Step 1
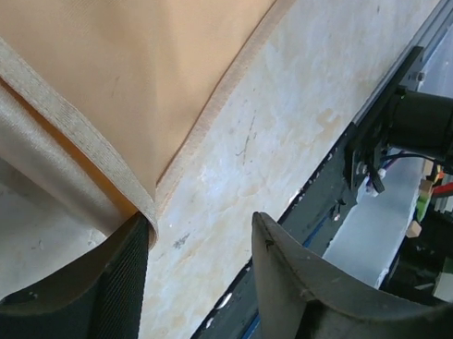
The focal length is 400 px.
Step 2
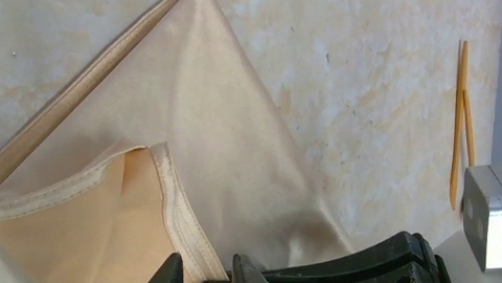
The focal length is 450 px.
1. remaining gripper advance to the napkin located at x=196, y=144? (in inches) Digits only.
4
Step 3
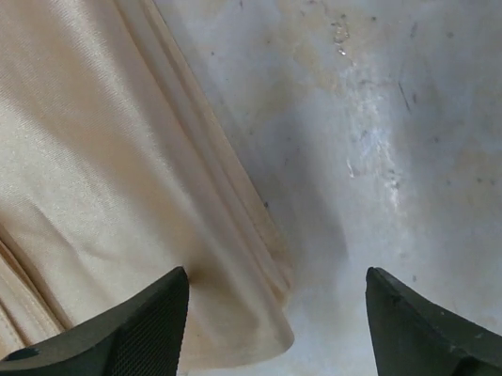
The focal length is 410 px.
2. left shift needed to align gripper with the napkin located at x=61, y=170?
yes
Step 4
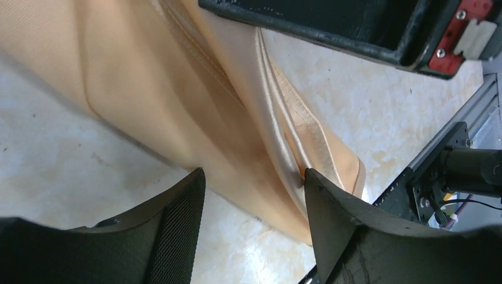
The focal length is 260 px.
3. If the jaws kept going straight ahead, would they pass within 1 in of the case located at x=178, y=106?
no
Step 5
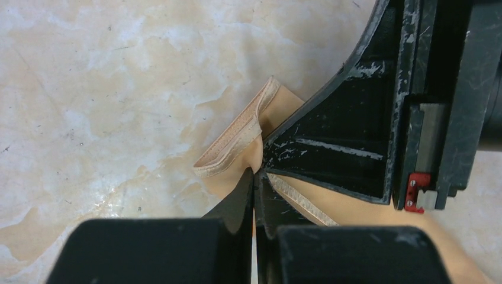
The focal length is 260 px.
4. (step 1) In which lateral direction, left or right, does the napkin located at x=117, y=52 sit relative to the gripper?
left
